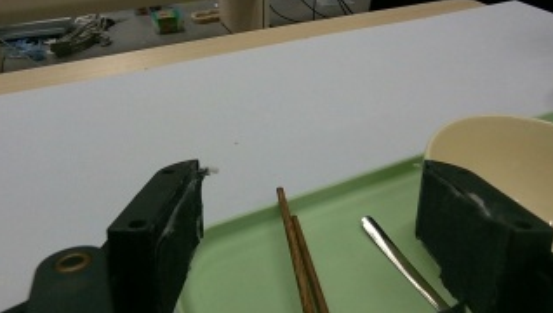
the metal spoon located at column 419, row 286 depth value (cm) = 21
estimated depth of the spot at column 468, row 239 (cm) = 8
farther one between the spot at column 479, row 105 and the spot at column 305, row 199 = spot at column 479, row 105
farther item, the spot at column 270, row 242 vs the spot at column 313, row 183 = spot at column 313, row 183
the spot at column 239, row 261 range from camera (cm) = 22
